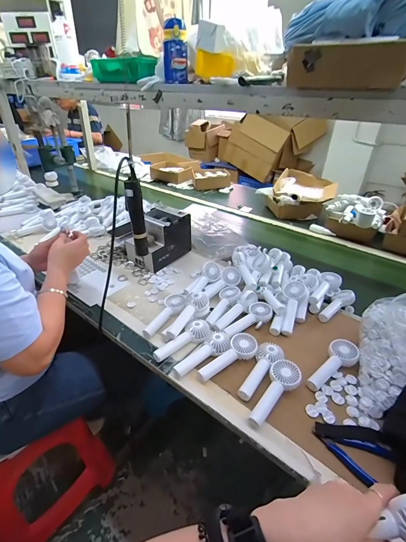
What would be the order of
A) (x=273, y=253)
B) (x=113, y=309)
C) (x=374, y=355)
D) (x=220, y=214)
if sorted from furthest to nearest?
(x=220, y=214) > (x=273, y=253) > (x=113, y=309) > (x=374, y=355)

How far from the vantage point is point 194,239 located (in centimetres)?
97.2

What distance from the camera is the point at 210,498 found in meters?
0.99

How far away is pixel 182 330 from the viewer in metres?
0.64

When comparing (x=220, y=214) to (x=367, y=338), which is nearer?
(x=367, y=338)

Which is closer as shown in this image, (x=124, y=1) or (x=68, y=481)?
(x=124, y=1)

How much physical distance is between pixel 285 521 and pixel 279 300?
20.07 inches

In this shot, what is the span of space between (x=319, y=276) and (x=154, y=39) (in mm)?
857

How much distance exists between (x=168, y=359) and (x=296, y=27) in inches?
28.30

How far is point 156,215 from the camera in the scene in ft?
3.06

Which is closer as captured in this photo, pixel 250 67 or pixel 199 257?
pixel 250 67

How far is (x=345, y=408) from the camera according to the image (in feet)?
1.69

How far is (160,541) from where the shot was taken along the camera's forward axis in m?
0.31

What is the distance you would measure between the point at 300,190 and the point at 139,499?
4.575 feet

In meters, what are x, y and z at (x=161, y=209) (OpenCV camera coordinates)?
(-0.135, -0.200, 0.917)

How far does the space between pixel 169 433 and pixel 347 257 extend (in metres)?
1.00

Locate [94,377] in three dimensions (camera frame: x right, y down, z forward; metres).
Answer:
(-0.285, 0.278, 0.736)

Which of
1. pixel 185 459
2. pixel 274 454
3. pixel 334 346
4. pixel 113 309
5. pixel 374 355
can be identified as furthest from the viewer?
pixel 185 459

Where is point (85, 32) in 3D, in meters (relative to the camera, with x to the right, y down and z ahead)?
(-0.626, -1.268, 1.495)

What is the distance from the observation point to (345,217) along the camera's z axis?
3.616 ft

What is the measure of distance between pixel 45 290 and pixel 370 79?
774 millimetres

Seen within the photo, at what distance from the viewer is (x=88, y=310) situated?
728mm

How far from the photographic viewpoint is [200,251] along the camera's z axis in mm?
957
